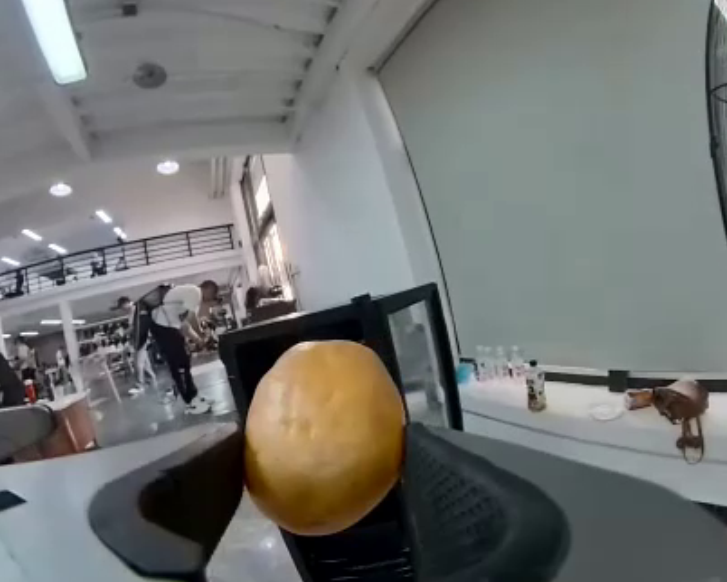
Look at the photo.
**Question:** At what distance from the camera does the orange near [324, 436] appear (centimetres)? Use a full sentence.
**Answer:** The orange near [324, 436] appears at a camera distance of 8.5 centimetres.

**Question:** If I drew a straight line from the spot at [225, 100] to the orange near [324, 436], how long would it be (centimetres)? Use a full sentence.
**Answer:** The spot at [225, 100] and the orange near [324, 436] are 292.9 centimetres apart.

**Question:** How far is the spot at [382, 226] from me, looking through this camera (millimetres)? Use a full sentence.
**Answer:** The spot at [382, 226] sits 1892 millimetres from the camera.

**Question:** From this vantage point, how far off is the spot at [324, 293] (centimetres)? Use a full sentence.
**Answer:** The camera sees the spot at [324, 293] at a depth of 295.4 centimetres.

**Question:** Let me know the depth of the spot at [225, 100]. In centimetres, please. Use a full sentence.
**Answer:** Looking through the camera, the spot at [225, 100] is about 201.3 centimetres away.

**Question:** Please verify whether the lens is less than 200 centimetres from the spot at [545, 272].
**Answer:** yep

